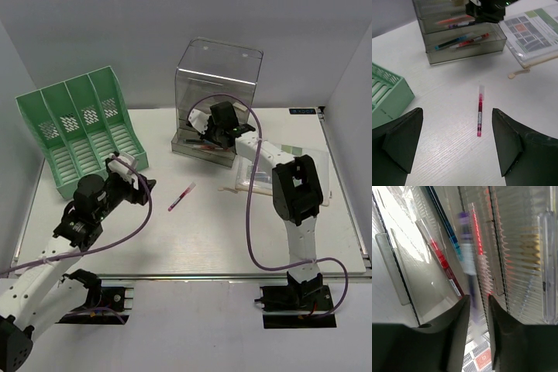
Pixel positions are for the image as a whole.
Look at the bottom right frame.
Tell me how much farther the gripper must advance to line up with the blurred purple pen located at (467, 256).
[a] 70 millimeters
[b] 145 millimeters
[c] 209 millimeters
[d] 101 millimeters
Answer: [a]
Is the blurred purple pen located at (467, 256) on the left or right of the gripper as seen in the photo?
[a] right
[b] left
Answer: [b]
